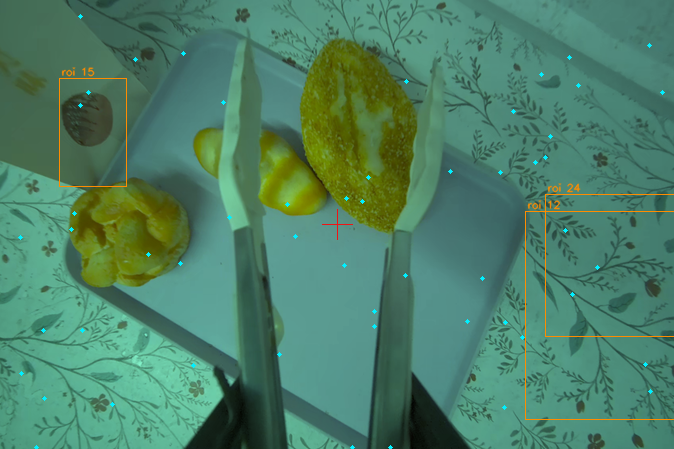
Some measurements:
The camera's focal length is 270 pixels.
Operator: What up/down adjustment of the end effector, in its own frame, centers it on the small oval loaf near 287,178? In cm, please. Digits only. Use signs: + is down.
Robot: -2.2
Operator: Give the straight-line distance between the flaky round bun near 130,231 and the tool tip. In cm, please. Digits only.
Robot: 20.1
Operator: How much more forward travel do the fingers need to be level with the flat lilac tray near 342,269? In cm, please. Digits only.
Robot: 15.5
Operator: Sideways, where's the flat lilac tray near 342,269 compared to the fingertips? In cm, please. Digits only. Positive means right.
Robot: 1.6
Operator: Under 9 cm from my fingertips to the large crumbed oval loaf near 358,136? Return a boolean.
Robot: False
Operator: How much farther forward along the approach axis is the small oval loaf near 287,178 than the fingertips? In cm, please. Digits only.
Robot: 16.9
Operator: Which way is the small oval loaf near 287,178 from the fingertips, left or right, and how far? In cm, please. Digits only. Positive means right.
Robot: -3.3
